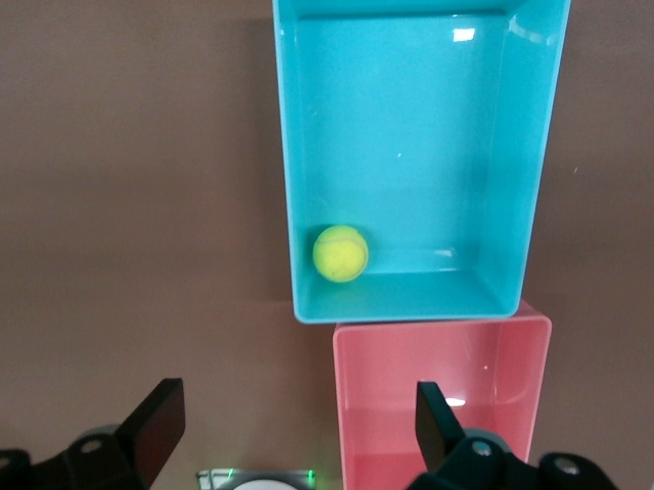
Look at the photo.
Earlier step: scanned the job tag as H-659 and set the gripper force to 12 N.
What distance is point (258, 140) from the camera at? 457 millimeters
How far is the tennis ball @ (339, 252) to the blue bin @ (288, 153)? 135 millimeters
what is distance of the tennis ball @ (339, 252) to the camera 444 millimeters
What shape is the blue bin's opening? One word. Rectangular
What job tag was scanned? Job tag H-659
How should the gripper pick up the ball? Centre the fingers on either side of it and close gently so it doesn't roll away.
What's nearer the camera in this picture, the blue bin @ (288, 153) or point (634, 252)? the blue bin @ (288, 153)
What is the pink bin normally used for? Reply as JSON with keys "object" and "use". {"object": "pink bin", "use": "holding or storing small items"}
